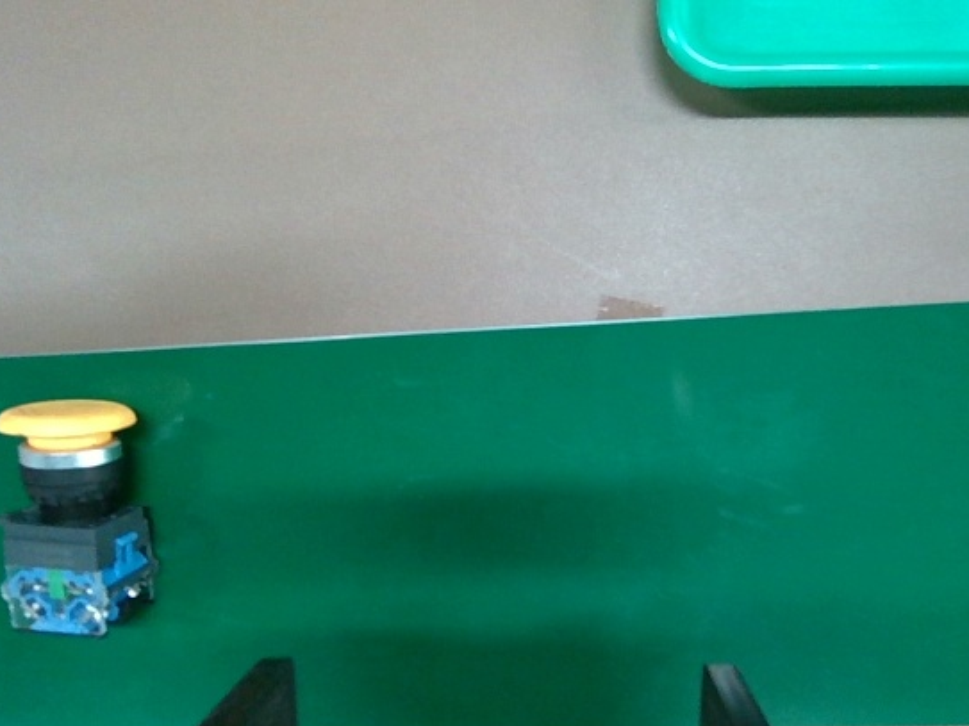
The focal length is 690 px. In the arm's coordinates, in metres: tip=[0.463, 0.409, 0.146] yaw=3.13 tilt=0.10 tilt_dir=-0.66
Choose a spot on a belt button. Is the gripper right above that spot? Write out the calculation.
Belt button: pixel (65, 518)
Going straight down, the gripper lands at: (536, 584)
Error right in the image: about -0.160 m
Error up in the image: about 0.027 m
Image right, in the arm's axes = (cos(yaw), sin(yaw)) = (cos(3.13), sin(3.13)) = (-1.000, 0.012)
Image up, in the arm's axes = (-sin(yaw), cos(yaw)) = (-0.012, -1.000)
Move = error right * image right + error up * image up = -0.160 * (-1.000, 0.012) + 0.027 * (-0.012, -1.000) = (0.160, -0.029) m
New position = tip + move = (0.463, 0.409) + (0.160, -0.029) = (0.623, 0.380) m
Length of the move = sqrt(0.160^2 + (-0.029)^2) = 0.163 m
Lined up (within 0.02 m)? 0.163 >= 0.02, so no
